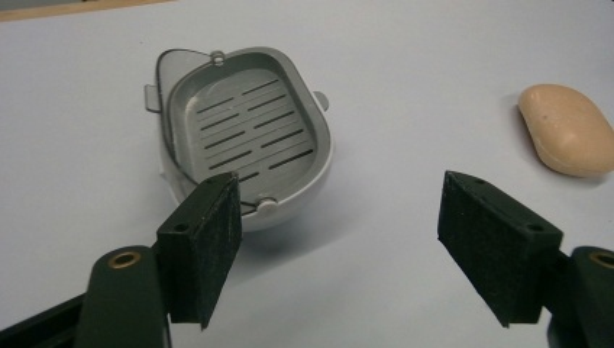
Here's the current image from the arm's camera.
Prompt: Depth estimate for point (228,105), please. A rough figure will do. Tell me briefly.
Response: 21 cm, roughly.

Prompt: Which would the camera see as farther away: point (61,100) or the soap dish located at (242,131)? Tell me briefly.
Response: Point (61,100), by depth.

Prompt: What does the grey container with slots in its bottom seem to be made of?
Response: It seems to be made of plastic.

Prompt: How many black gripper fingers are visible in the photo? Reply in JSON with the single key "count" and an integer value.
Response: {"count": 2}

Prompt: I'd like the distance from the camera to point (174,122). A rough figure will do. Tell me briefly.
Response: Estimated at 20 cm.

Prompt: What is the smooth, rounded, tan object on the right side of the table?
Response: It looks like a bar of soap.

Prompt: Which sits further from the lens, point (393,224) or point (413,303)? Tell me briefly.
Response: Point (393,224).

